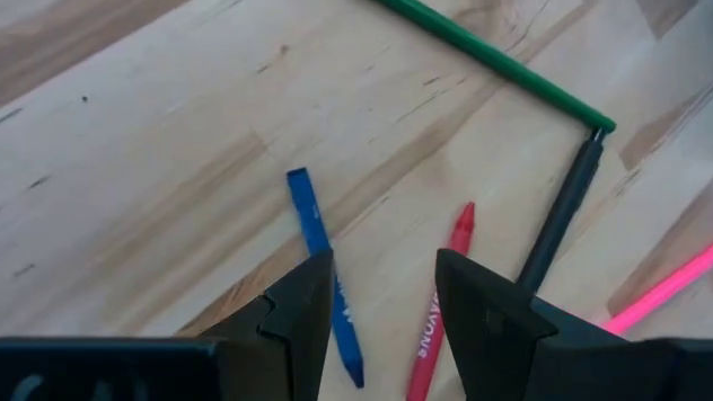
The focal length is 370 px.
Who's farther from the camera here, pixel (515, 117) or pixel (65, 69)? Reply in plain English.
Pixel (515, 117) lies farther out.
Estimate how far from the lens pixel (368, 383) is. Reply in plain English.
It's 14.8 cm away.
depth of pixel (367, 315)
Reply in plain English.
Maybe 14.8 cm.
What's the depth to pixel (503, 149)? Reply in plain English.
Around 17.0 cm.
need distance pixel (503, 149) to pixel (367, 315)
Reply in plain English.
9.8 cm
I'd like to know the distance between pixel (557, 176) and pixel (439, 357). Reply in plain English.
The distance is about 10.5 cm.
